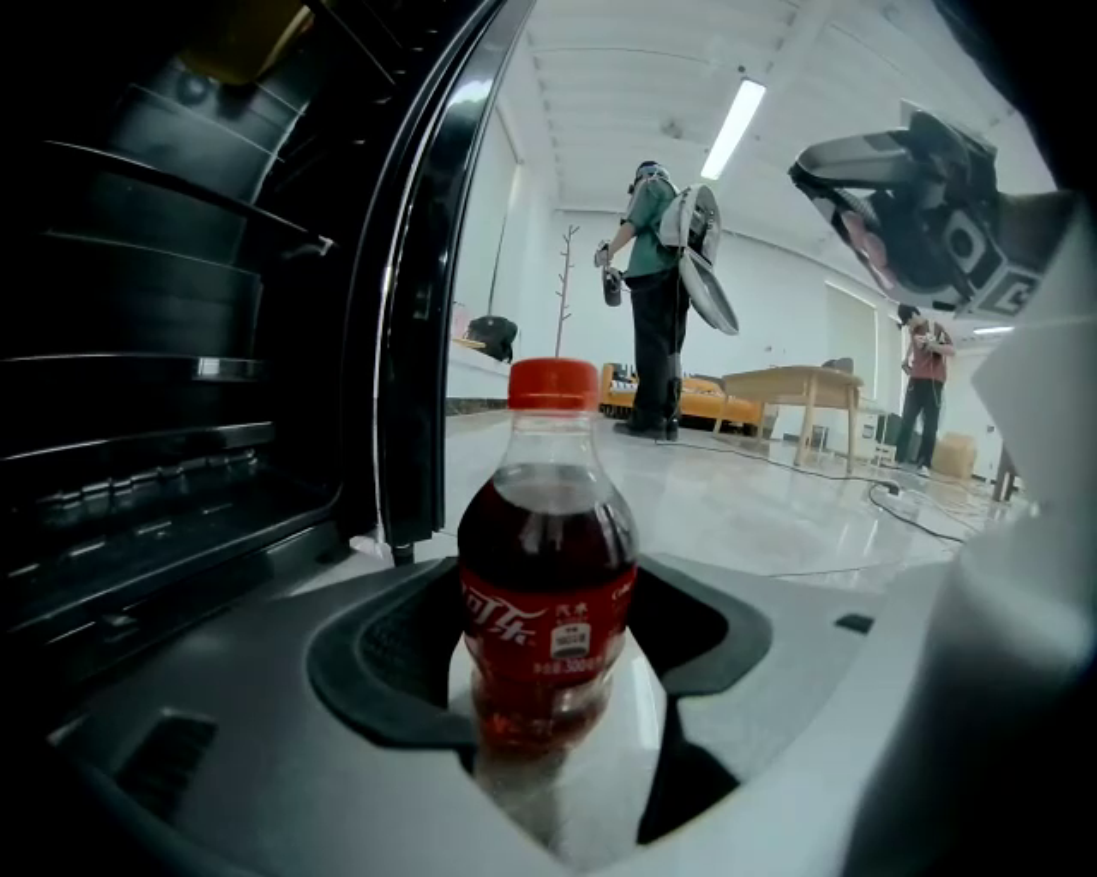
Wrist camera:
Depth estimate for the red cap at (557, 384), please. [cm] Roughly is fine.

approx. 8 centimetres

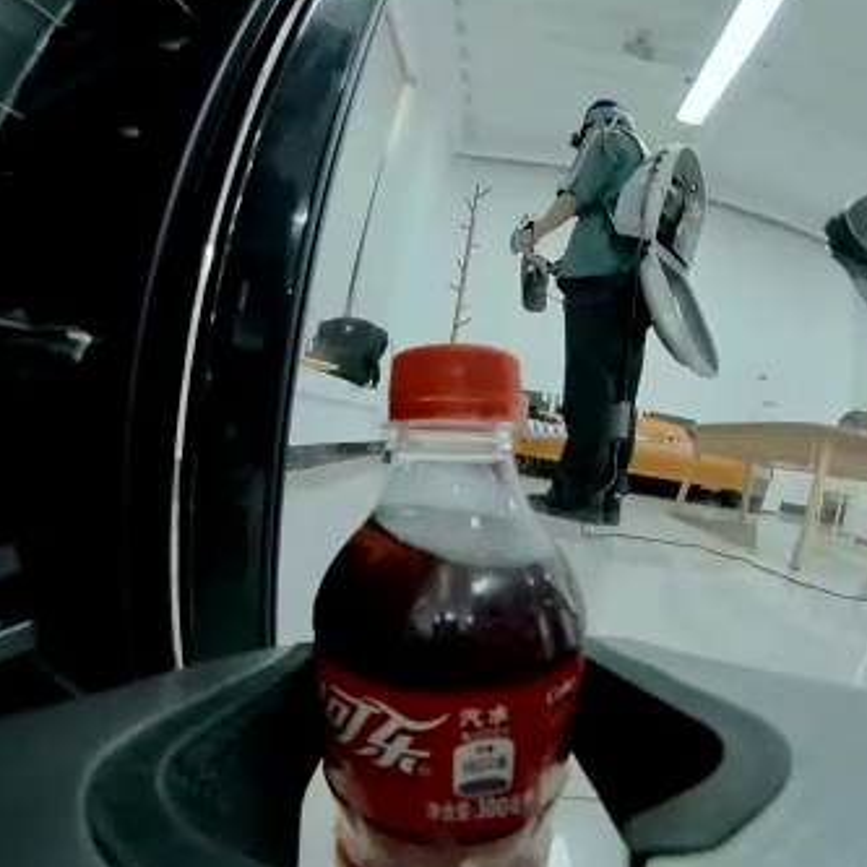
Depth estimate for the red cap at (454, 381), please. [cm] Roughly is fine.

approx. 7 centimetres

